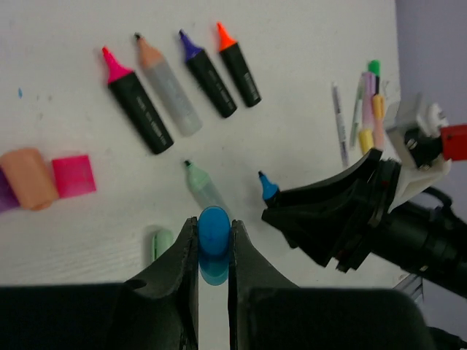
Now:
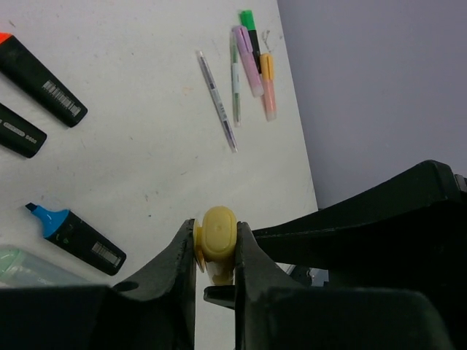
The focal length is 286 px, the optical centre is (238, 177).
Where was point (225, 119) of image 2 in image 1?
[343, 140]
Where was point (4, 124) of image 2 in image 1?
[220, 92]
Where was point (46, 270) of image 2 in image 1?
[216, 196]
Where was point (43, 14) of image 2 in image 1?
[250, 35]
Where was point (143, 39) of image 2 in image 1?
[300, 64]
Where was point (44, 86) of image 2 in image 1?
[244, 75]
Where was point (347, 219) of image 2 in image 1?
moved
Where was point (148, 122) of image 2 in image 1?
[291, 123]
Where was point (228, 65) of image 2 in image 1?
[354, 100]
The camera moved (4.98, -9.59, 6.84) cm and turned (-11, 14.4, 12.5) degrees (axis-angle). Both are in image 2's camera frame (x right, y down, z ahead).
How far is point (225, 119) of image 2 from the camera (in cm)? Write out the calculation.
Match in image 1: (343, 140)
Lens distortion: small
Corrected for the turn = (343, 140) rotated by (11, -14.4, -12.5) degrees = (254, 71)
Shift in y = 71 - 119 = -48 px
Pixels from centre = 71 - 177 = -106 px
Depth = (focal length × move down - pixels from centre × move ahead) / shift = (286 × (-9.59) - (-106) × 6.84) / (-48) = (-2742.74 - (-725.04)) / (-48) = -2017.7 / (-48) = 42.0 cm
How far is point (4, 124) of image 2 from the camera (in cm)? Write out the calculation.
Match in image 1: (220, 92)
Lens distortion: small
Corrected for the turn = (220, 92) rotated by (11, -14.4, -12.5) degrees = (113, 36)
Shift in x = 113 - 4 = 109 px
Pixels from centre = 113 - 238 = -125 px
Depth = (focal length × move right - pixels from centre × move ahead) / shift = (286 × 4.98 - (-125) × 6.84) / 109 = (1424.28 - (-855)) / 109 = 2279.28 / 109 = 20.9 cm
